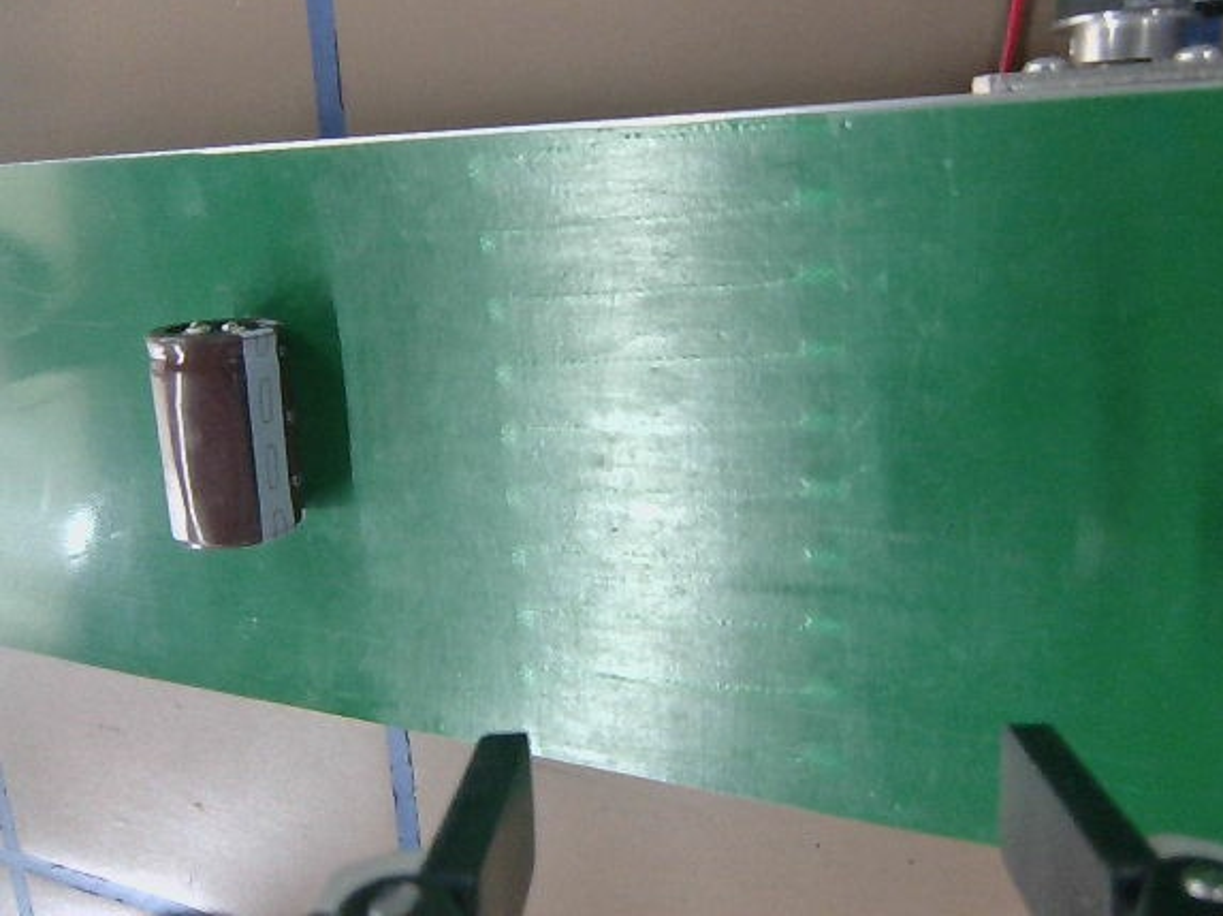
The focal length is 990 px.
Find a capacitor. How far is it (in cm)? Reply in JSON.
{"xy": [220, 381], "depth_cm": 23.5}
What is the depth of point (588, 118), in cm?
28.0
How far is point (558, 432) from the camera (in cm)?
22.7
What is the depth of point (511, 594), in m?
0.24
